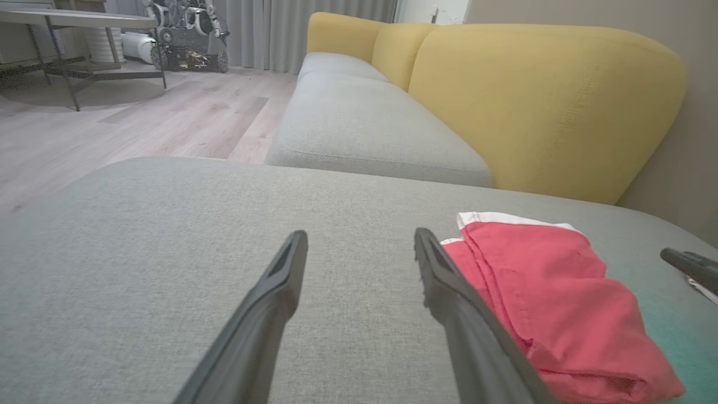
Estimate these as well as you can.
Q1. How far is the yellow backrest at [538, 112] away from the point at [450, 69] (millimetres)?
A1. 550 millimetres

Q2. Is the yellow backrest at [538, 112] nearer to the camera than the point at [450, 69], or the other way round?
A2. The yellow backrest at [538, 112]

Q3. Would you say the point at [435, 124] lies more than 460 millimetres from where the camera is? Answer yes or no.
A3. Yes

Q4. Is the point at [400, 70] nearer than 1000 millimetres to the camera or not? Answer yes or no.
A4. No

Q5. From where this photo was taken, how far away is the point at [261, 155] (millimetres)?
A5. 1291 millimetres

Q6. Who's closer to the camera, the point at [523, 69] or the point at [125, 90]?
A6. The point at [523, 69]

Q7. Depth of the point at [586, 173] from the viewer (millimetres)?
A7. 616 millimetres

